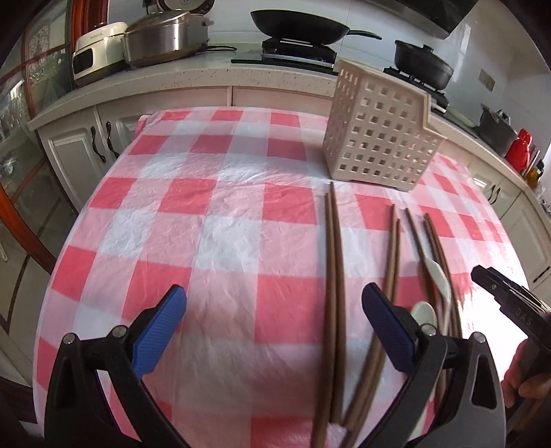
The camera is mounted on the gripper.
The range from the camera to the point at (328,209) is 8.9 in.
Looking through the camera, the point at (411,273) is about 7.4 in away.
The point at (345,264) sits 7.4 in from the camera.
The depth of the point at (222,361) is 4.9 in.
